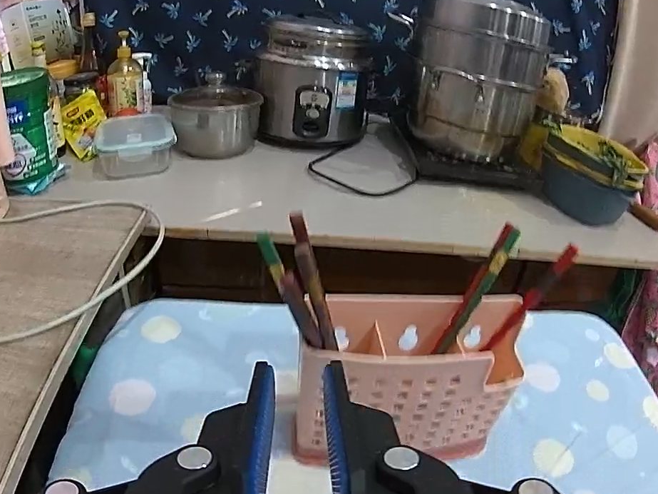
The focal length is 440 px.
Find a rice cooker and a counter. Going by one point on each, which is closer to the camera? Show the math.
Rice cooker: pixel (311, 82), depth ~ 78.9 cm
Counter: pixel (226, 196), depth ~ 69.5 cm
Depths: 69.5 < 78.9
Answer: counter
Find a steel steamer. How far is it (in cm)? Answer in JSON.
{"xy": [475, 82], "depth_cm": 68.6}
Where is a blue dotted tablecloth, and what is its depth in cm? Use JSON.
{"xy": [604, 439], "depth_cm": 36.2}
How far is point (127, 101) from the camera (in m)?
0.882
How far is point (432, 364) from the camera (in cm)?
27.9
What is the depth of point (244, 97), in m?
0.804
